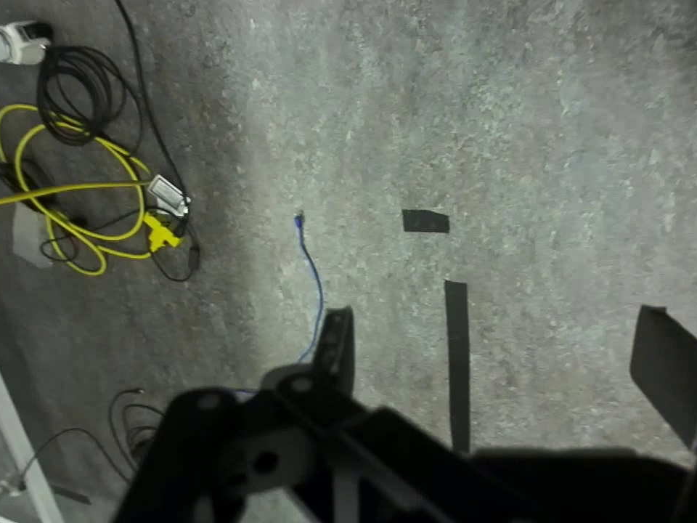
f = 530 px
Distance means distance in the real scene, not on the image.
Input: How far is the spot at pixel (364,97) to the spot at pixel (120,344)?
Output: That's roughly 117 cm.
Input: Camera-to-spot at pixel (666,204) range?
Output: I'd say 89 cm.
Input: Please tell me whether the spot at pixel (200,193) or the spot at pixel (364,97) is farther from the camera.
Output: The spot at pixel (200,193) is further.
Input: Of the spot at pixel (305,237) and the spot at pixel (120,344), which one is farther from the camera?
Output: The spot at pixel (120,344) is more distant.
Input: what depth is the spot at pixel (139,197) at
Output: It's about 143 cm away.
Input: Range to the spot at pixel (460,242)?
Output: The depth is 110 cm.
